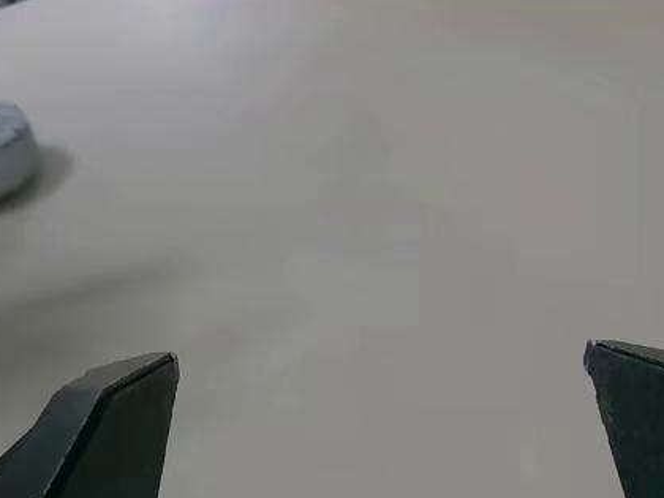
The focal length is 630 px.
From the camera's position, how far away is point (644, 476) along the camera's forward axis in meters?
0.086

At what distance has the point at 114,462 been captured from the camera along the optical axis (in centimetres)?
7.2

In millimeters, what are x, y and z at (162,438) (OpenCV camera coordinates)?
(-26, 29, 91)

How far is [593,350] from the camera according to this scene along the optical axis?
10.2cm

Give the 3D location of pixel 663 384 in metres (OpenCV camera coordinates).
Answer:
(0.044, 0.018, 0.083)

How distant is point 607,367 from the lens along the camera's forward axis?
0.098 meters

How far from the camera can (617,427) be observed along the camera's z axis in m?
0.093

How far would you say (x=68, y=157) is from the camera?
1.369ft

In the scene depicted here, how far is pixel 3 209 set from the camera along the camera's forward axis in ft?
1.213

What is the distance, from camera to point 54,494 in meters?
0.060

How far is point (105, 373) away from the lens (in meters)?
0.084
